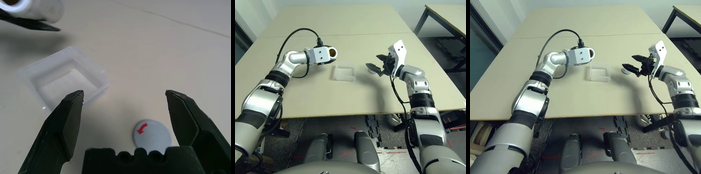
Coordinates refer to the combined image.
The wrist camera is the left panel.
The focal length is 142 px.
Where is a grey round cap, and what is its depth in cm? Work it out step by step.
Pixel: (151, 133)
Opposite edges: (132, 135), (170, 137)
Size in pixels = sqrt((170 - 132)^2 + (137 - 135)^2) = 38 px
Real size: about 5.0 cm
Distance = focal length * real size / size in pixels = 142 * 5.0 / 38 = 18.7 cm
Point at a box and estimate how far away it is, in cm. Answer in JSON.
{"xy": [67, 77], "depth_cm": 27.9}
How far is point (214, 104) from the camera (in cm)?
22.0
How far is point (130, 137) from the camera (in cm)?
19.0
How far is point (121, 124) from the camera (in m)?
0.204
